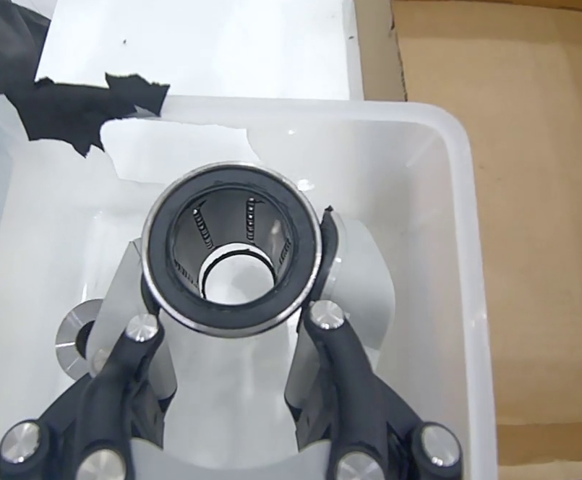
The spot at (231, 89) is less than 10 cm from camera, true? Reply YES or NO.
NO

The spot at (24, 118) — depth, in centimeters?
13.0 cm

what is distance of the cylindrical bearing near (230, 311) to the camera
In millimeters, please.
97 mm

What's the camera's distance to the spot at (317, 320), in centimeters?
9.0 cm

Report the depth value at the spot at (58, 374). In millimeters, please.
183 mm

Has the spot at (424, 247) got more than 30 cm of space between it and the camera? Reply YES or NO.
NO

